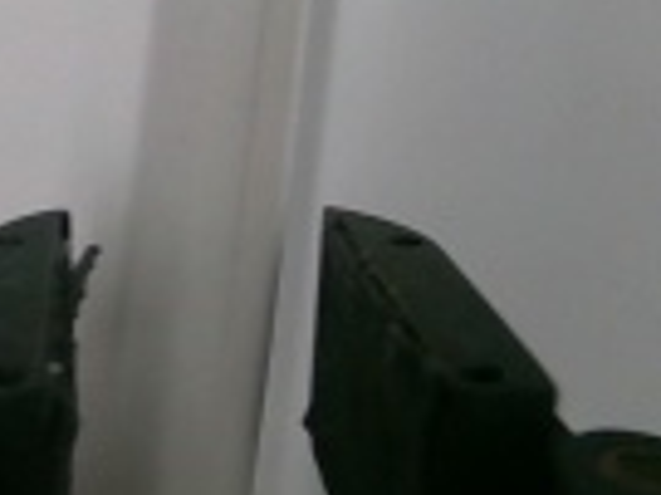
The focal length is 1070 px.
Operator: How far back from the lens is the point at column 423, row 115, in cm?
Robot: I'd say 13.9 centimeters.
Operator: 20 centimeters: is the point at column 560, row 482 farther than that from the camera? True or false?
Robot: False.
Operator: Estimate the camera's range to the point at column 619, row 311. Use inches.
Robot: Estimated at 5.7 inches.
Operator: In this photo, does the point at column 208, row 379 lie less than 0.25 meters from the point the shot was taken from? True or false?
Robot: True.
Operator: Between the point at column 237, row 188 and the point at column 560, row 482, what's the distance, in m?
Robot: Just about 0.069 meters.
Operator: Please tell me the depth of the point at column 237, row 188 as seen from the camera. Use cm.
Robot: I'd say 13.4 centimeters.
